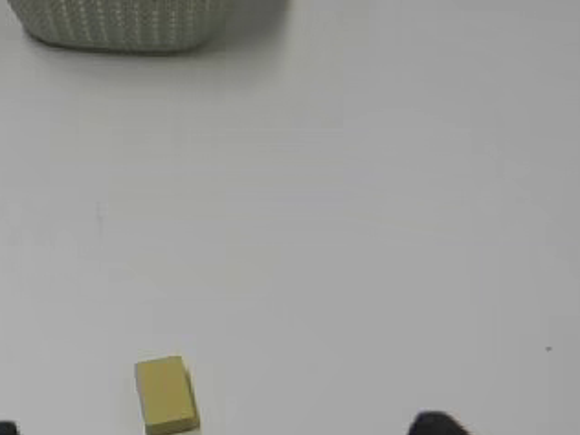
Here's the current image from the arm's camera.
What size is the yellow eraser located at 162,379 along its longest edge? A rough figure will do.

About 3 centimetres.

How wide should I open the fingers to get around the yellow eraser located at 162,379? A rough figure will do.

About 2 centimetres.

